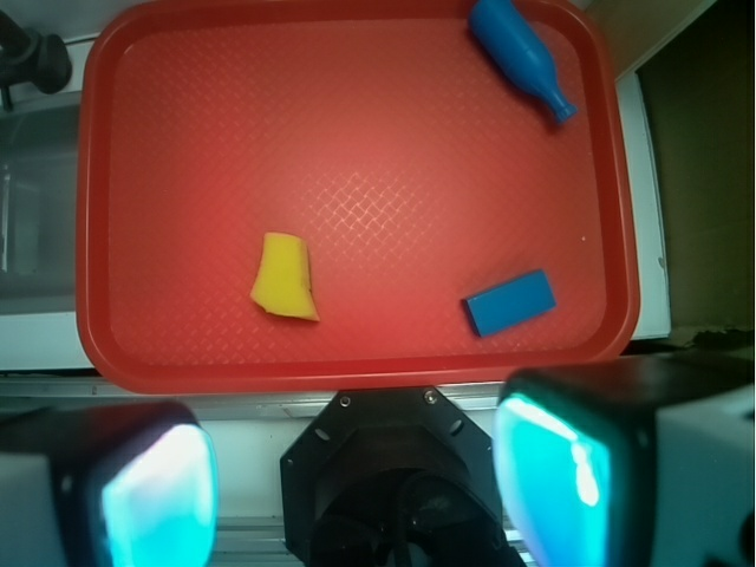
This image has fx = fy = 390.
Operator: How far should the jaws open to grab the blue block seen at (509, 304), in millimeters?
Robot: 33
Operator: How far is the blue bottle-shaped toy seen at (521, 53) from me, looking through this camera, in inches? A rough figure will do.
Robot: 11
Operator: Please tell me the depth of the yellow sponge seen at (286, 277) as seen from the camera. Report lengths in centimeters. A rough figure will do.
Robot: 30
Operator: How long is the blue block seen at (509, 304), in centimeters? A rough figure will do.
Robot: 7
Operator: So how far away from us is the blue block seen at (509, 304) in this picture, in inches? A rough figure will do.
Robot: 12
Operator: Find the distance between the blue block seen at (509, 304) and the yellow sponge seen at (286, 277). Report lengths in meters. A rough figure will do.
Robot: 0.17
